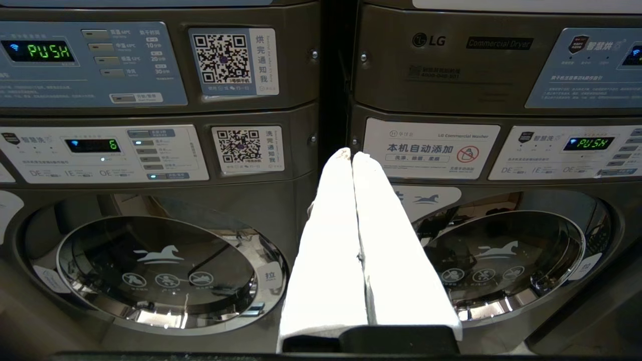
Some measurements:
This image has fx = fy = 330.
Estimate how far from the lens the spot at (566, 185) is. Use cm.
55.6 cm from the camera.
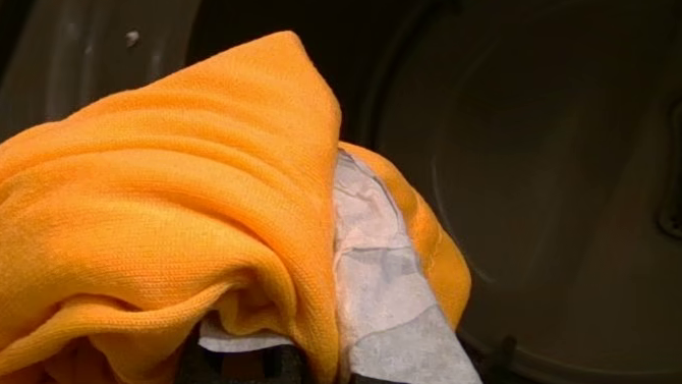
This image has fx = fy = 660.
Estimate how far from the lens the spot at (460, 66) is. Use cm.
98.4 cm from the camera.
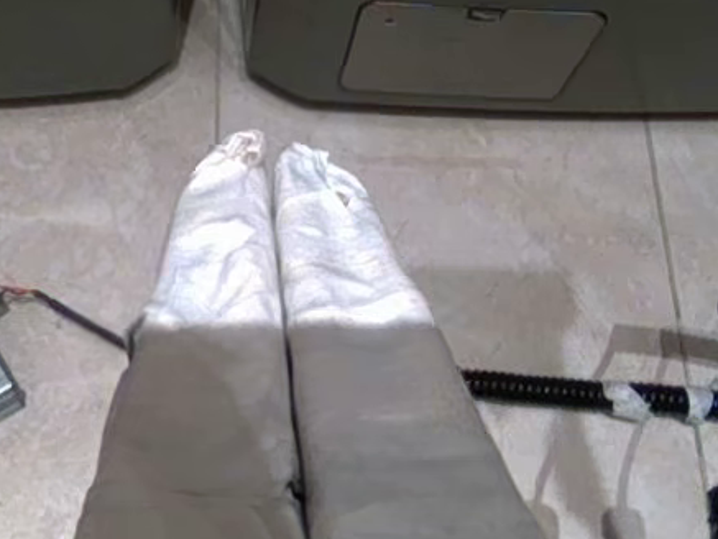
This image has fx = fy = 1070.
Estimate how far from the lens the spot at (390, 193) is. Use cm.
81.6 cm from the camera.
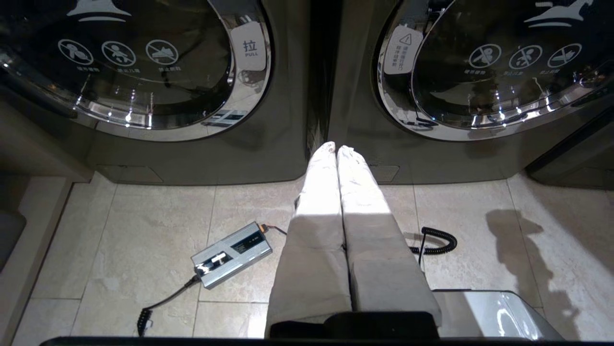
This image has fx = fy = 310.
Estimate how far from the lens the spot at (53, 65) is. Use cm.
56.9 cm from the camera.
